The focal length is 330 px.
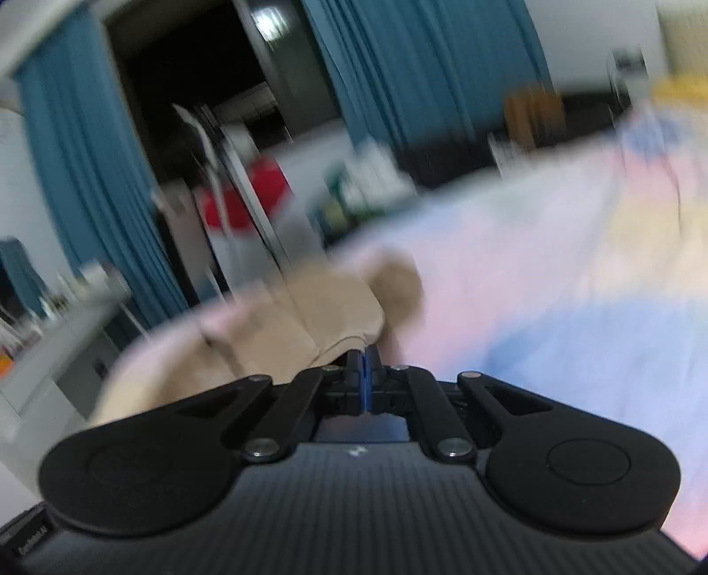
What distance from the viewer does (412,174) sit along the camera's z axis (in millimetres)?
1174

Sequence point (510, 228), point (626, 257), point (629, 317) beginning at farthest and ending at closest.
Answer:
point (510, 228) → point (626, 257) → point (629, 317)

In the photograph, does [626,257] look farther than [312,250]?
No

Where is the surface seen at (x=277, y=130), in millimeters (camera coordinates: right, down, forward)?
(-473, -862, 1734)

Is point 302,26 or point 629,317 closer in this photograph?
point 629,317

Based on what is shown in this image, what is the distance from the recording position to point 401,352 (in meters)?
0.32

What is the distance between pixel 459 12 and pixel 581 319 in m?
1.79

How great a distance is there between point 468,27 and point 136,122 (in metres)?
2.05

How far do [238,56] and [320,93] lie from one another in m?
0.59

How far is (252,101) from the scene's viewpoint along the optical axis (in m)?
1.68

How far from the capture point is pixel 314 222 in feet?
4.90

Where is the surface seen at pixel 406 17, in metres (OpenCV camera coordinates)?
(0.243, -1.331, 1.271)

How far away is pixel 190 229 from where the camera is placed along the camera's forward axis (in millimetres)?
1134

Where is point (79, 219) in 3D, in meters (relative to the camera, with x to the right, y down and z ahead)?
(-1.769, -0.379, 1.494)

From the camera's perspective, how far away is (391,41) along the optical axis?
1.32 m

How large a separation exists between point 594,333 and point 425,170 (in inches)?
39.80

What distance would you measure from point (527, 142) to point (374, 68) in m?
0.84

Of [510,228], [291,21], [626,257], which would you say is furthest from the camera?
[291,21]

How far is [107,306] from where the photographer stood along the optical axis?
54.71 inches

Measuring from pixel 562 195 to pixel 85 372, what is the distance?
2262 millimetres

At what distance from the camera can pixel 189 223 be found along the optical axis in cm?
113.0

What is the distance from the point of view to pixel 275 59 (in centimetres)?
151.0

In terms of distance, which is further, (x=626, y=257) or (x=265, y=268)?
(x=265, y=268)
